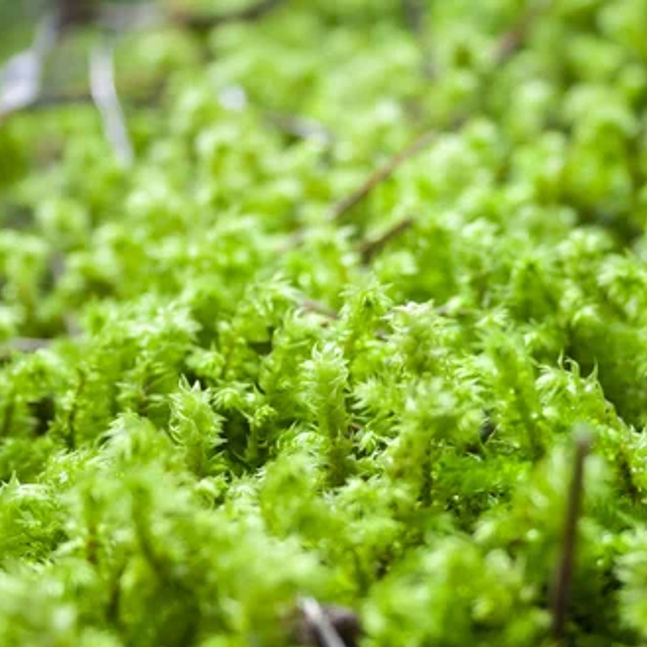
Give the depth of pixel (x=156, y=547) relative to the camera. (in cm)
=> 18.7 cm
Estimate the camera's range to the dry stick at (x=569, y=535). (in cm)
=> 18.3 cm
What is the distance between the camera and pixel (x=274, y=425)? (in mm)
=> 229 mm
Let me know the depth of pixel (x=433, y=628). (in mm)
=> 180 mm
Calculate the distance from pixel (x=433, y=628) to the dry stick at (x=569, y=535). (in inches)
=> 0.9 in
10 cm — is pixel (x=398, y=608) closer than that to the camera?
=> no
